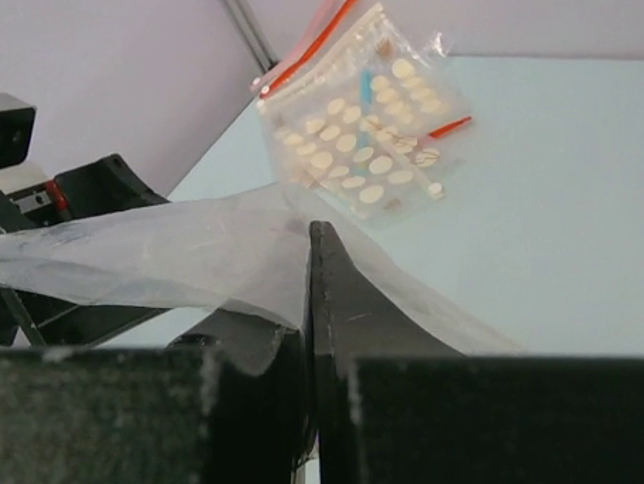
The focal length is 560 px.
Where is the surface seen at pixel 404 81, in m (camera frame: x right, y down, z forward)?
(0.133, -0.253, 0.828)

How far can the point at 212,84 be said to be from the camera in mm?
942

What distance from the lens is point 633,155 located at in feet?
2.023

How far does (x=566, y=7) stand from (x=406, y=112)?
27.5 cm

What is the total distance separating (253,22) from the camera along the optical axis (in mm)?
899

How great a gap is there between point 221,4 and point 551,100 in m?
0.563

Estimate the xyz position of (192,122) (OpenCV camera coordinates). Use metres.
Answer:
(-0.225, -0.211, 0.925)

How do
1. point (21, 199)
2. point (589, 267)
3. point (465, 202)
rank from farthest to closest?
1. point (465, 202)
2. point (589, 267)
3. point (21, 199)

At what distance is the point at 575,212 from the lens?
59.9cm

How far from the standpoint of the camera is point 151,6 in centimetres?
82.3

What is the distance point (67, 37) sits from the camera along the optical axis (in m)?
0.737

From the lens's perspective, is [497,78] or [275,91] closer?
[497,78]

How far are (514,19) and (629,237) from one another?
0.297m

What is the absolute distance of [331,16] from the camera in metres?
0.797

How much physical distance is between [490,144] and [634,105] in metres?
0.180

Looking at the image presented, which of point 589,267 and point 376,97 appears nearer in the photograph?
point 589,267

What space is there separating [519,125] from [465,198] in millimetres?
145

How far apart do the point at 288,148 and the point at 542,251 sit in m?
0.478

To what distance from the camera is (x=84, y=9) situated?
745mm

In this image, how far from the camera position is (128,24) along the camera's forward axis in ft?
2.626

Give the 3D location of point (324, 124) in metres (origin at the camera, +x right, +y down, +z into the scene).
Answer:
(0.006, -0.199, 0.888)

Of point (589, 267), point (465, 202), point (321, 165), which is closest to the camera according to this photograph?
point (589, 267)

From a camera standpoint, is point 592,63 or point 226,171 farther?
point 226,171
